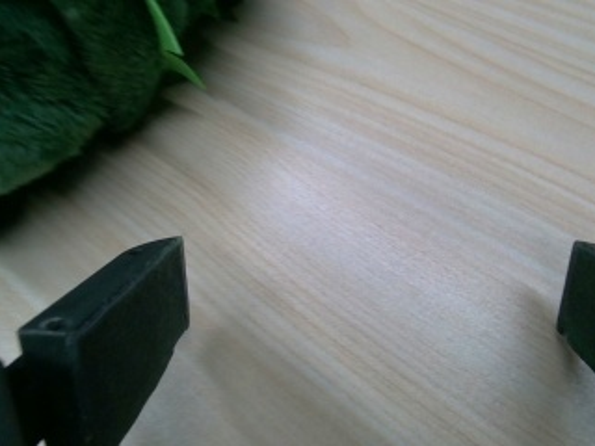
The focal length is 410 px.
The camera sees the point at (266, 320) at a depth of 4 inches.
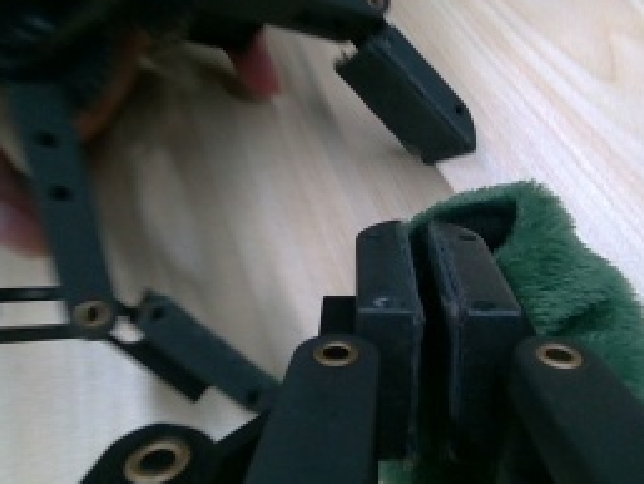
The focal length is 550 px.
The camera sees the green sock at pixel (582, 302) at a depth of 3 inches.
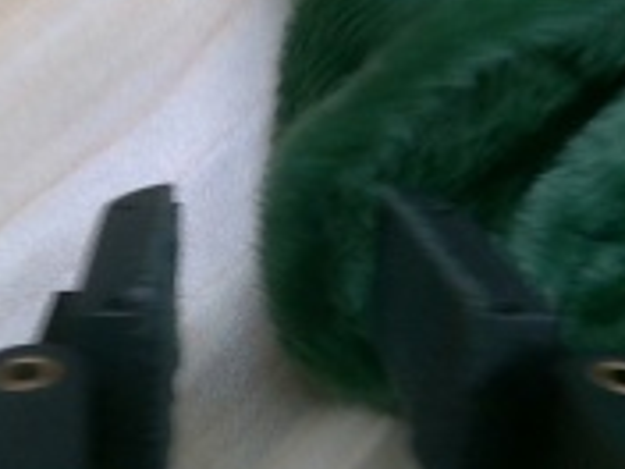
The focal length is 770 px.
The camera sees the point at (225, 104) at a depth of 6 inches.
